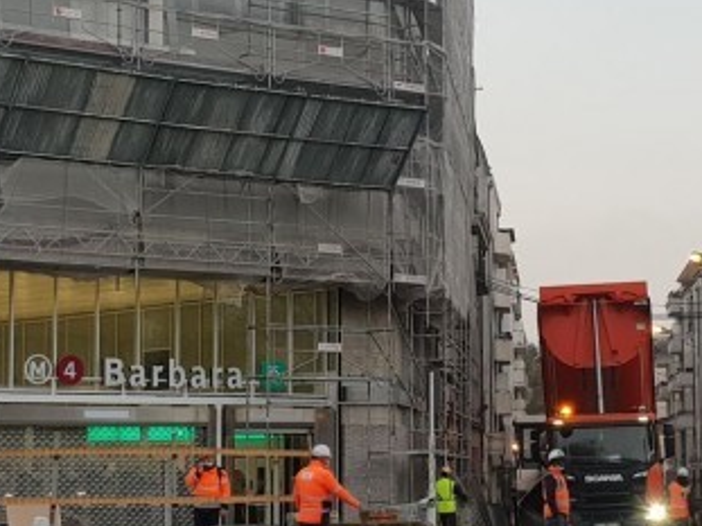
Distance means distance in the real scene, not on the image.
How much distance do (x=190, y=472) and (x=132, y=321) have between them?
244 inches

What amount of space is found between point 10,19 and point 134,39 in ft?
7.47

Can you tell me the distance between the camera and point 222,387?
3728 cm

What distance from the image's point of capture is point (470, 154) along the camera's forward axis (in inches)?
2421

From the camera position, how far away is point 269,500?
30.5 metres

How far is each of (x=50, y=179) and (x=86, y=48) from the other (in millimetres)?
2513

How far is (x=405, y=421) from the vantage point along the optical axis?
3942 cm

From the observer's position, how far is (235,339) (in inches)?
1480

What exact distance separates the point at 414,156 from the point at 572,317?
5.85 m

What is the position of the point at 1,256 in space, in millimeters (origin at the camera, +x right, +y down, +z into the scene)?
(-6133, -119, 34184)

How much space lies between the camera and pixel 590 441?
3455cm

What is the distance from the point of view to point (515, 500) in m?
47.3

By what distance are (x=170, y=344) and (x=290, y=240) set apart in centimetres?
312

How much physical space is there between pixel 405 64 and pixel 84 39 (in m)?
7.26

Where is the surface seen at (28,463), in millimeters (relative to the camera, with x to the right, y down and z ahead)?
(-5612, 3495, 33928)

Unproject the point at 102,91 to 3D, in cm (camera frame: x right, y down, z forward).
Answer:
(-442, -306, 3481)

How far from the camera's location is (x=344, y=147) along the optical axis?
37649mm

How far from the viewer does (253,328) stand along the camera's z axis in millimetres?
37707
